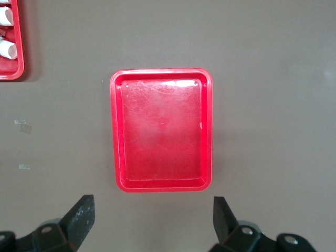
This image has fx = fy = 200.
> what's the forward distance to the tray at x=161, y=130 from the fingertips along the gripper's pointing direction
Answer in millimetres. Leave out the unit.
408
